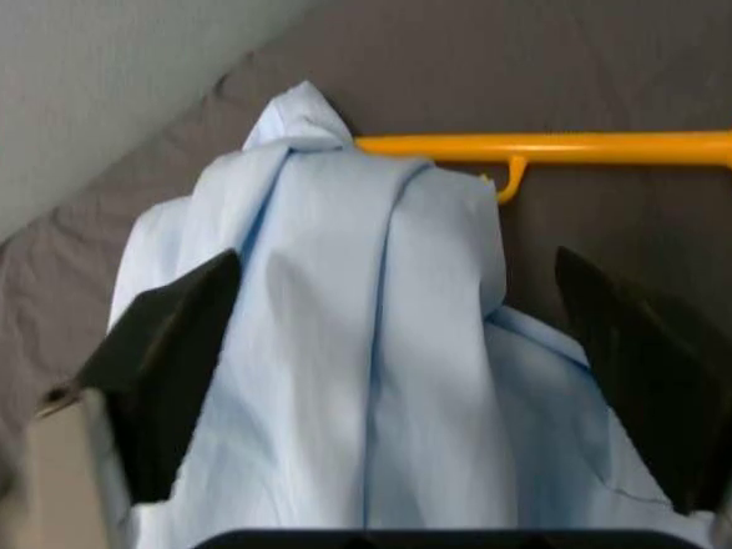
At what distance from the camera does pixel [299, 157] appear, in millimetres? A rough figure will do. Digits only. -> 200
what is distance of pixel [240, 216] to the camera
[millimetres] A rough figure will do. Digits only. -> 191
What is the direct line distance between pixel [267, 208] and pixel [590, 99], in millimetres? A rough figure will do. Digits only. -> 170
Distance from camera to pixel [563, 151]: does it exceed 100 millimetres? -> yes
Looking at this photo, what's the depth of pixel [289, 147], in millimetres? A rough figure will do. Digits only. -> 204
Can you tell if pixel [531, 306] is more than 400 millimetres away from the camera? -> no
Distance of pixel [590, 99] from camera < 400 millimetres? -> yes
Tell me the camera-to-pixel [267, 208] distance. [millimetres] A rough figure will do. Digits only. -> 195
